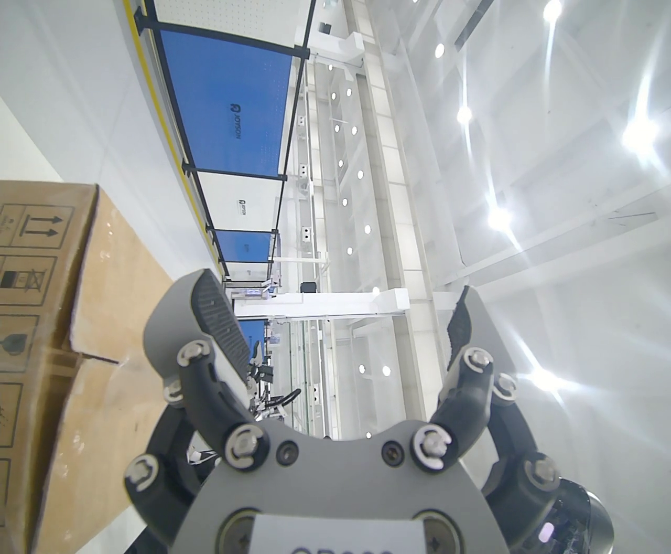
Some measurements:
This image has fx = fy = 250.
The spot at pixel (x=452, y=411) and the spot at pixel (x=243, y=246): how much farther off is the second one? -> roughly 14.9 feet
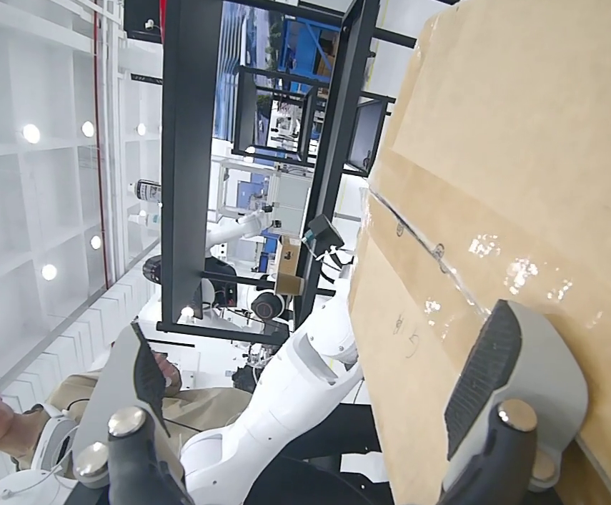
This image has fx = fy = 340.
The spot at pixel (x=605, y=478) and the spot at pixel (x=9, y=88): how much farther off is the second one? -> roughly 10.6 feet
